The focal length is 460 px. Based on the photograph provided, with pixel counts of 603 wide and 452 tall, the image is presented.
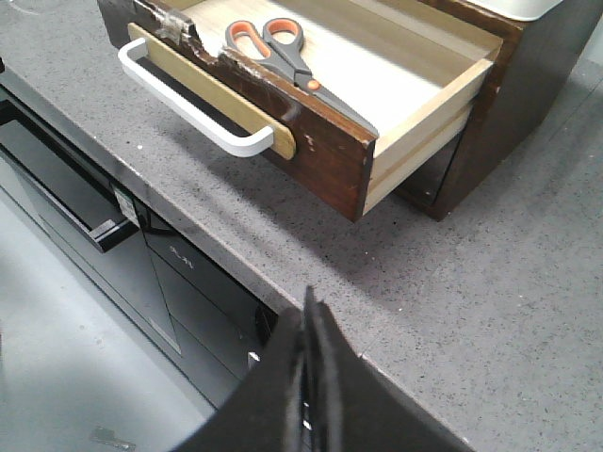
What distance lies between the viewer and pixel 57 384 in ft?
4.007

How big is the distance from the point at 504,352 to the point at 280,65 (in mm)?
314

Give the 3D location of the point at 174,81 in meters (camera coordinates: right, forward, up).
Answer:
(-0.109, 0.411, 0.118)

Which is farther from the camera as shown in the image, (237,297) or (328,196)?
(237,297)

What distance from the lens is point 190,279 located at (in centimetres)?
67.6

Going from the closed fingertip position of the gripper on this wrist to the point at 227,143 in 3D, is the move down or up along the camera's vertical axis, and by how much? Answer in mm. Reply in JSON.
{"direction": "up", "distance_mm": 83}

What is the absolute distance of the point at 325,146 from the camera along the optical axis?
0.993 ft

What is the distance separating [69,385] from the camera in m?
1.220

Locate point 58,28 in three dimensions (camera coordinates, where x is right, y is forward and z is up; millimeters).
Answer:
(-348, 679, 271)

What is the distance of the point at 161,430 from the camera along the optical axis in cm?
116.2

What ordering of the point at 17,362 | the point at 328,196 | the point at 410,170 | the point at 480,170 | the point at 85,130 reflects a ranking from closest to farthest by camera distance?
the point at 328,196, the point at 410,170, the point at 480,170, the point at 85,130, the point at 17,362

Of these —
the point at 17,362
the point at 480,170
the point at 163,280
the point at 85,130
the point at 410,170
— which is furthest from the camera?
the point at 17,362

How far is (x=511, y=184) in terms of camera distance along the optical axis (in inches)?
20.53

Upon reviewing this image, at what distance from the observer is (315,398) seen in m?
0.087

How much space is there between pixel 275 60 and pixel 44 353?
1.199 metres

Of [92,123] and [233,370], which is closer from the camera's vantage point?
[92,123]

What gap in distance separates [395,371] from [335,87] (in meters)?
0.247

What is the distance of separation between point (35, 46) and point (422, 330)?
62.6cm

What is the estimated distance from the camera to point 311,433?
99 mm

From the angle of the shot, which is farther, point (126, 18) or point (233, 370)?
point (233, 370)

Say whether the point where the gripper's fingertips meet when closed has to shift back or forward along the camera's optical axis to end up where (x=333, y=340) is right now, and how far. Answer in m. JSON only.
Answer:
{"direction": "back", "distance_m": 0.023}

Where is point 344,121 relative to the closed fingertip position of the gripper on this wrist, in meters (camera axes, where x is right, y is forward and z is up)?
(0.025, 0.167, 0.089)

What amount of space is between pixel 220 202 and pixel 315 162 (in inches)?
7.47

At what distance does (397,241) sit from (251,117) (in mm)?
202

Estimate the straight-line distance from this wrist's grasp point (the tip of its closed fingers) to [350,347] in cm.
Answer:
2.7

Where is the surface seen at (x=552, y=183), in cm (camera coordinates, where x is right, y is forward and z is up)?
(28.6, 52.7, 3.6)

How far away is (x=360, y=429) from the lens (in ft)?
0.213
